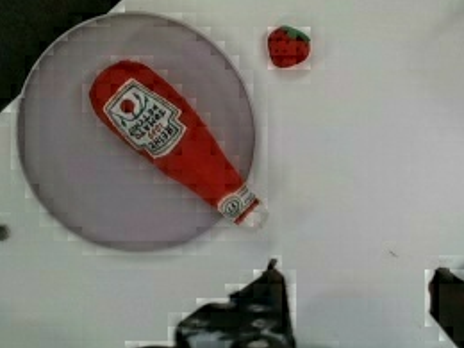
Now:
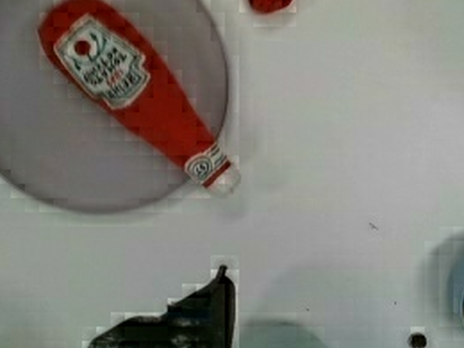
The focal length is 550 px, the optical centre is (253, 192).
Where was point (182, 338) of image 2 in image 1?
on the gripper
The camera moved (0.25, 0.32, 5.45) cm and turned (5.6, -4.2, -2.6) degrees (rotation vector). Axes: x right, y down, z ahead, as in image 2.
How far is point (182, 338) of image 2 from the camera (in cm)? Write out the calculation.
Match in image 1: it moves with the camera, so can't triangulate
Estimated depth ~ 11.6 cm
